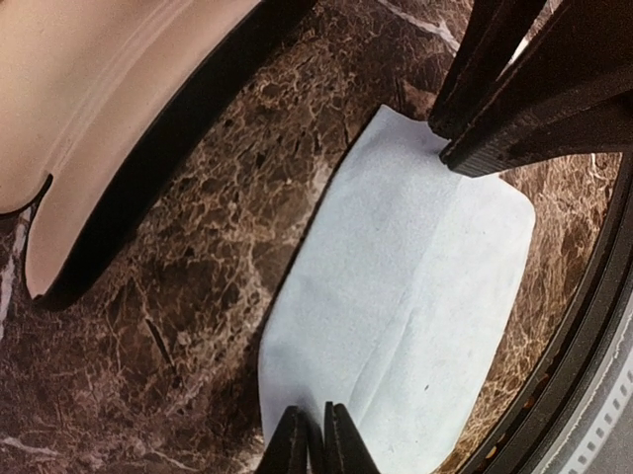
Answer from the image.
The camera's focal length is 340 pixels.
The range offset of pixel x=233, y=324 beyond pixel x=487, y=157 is 0.03 meters.
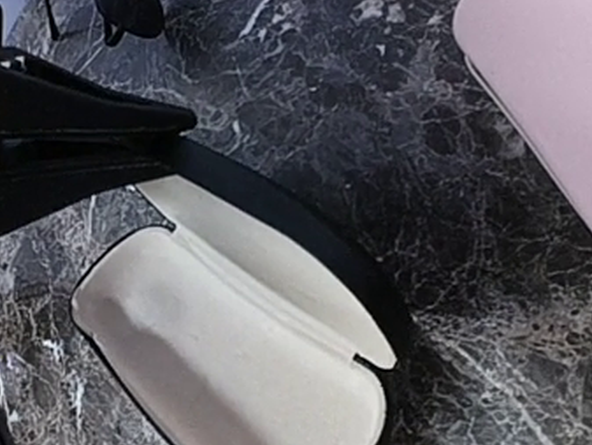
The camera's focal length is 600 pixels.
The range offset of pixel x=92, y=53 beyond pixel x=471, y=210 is 0.22 meters.
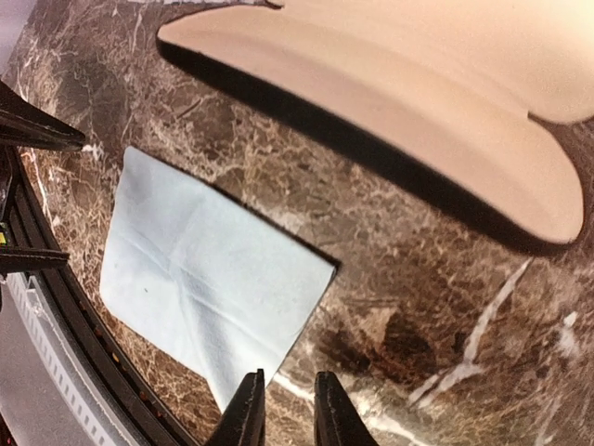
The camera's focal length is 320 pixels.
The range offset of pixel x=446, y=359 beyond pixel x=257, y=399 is 0.02 meters.
